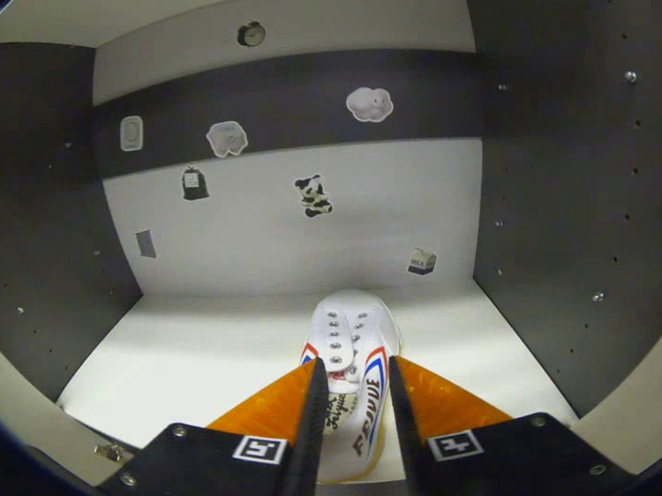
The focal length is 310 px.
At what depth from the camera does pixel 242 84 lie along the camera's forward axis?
0.896ft

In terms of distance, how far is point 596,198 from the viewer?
0.138 meters

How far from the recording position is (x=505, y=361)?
246 mm

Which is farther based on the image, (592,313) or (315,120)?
(315,120)

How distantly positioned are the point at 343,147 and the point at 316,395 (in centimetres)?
27.7

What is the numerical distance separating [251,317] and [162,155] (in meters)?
0.254

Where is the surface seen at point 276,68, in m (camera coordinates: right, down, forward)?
(-0.063, -0.216, 0.265)

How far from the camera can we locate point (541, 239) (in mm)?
217

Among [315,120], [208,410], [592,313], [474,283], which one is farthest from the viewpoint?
[474,283]

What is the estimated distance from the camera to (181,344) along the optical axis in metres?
0.318

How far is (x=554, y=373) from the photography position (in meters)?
0.192

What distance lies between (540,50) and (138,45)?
1.457 feet

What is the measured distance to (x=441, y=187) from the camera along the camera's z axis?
1.079 ft

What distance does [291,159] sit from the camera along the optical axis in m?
0.316

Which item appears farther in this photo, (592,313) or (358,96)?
(358,96)

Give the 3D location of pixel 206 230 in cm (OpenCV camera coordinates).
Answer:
(-15.9, -2.2, 35.9)

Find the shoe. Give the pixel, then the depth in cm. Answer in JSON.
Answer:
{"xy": [350, 378], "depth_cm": 22.2}

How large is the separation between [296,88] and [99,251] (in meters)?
0.346
